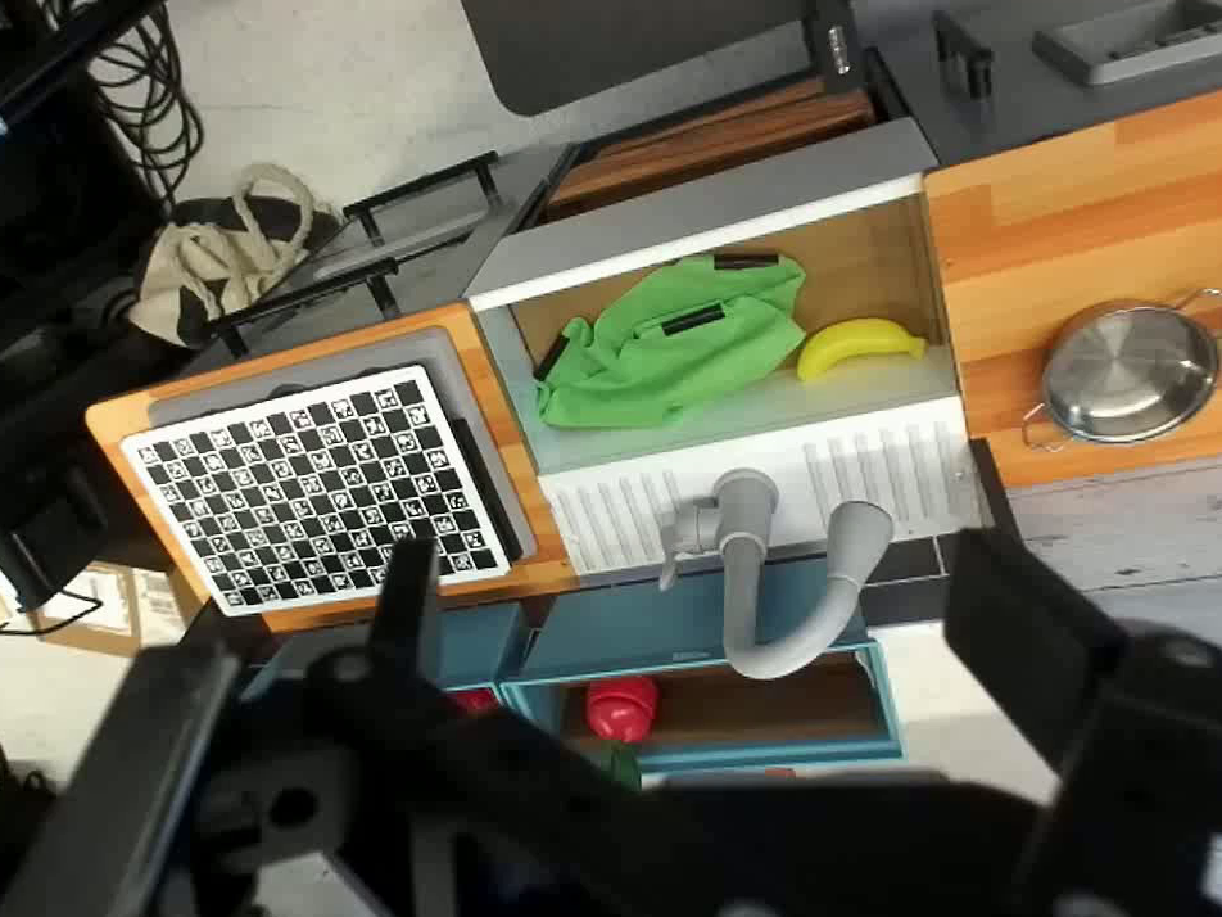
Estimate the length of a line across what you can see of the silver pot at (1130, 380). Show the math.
Actual size ≈ 9.5 cm
Edges: (1120, 301), (1137, 441)
Apparent size = √((1137 - 1120)² + (441 - 301)²) = 141 px
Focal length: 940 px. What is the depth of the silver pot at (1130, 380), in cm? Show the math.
Depth = focal length × actual size / apparent size = 940 × 9.5 / 141 = 63.3 cm
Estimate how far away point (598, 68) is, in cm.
48.7
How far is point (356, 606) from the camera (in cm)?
89.4
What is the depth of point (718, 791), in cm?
9.4
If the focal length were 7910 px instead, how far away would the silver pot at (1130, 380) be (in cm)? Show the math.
Depth = focal length × actual size / apparent size = 7910 × 9.5 / 141 = 532.9 cm
